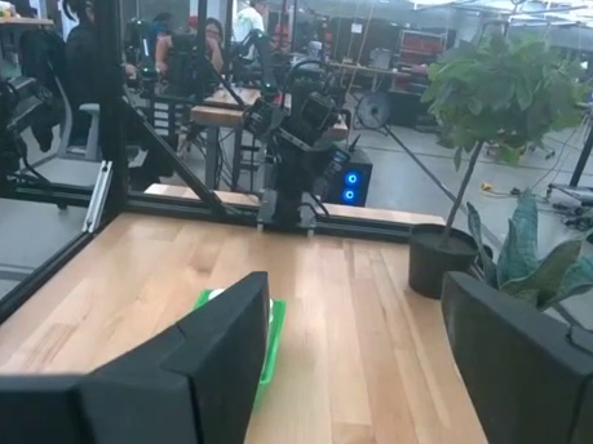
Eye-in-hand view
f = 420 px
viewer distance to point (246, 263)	77 cm
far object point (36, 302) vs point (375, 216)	Point (375, 216)
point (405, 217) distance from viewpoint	106 cm
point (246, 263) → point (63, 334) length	32 cm
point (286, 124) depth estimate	71 cm
